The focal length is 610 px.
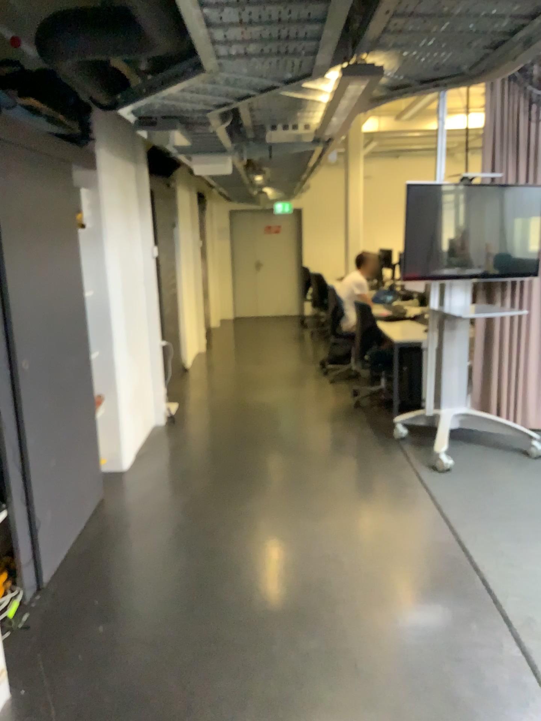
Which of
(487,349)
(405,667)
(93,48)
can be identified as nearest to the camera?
(93,48)

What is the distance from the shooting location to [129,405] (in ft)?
14.4

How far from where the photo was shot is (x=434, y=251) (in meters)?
4.08

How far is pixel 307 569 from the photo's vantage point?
2881 millimetres

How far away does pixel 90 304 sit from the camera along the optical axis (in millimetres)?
3713

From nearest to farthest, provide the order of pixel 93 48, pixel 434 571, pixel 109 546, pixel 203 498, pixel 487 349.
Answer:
1. pixel 93 48
2. pixel 434 571
3. pixel 109 546
4. pixel 203 498
5. pixel 487 349

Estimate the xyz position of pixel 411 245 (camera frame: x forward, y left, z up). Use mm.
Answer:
(4023, -944, 715)

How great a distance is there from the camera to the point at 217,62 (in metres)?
1.92

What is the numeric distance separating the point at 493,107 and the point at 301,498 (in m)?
3.08

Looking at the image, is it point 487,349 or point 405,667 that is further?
point 487,349

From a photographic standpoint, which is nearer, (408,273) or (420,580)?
(420,580)

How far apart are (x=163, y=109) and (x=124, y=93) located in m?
0.17

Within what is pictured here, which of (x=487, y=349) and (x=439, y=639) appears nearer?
(x=439, y=639)

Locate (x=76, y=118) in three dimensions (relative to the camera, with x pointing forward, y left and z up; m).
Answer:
(3.12, 1.00, 1.21)

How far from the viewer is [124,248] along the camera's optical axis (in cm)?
418

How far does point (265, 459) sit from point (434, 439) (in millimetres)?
1210

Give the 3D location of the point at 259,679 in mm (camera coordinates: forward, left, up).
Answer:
(2209, 37, -1191)

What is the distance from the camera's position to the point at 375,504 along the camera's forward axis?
11.6ft

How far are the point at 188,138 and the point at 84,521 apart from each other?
2.19 meters

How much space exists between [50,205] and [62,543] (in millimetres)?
1671

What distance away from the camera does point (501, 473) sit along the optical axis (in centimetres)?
388

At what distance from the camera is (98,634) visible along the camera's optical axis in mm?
2461

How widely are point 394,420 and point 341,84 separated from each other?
9.79 ft
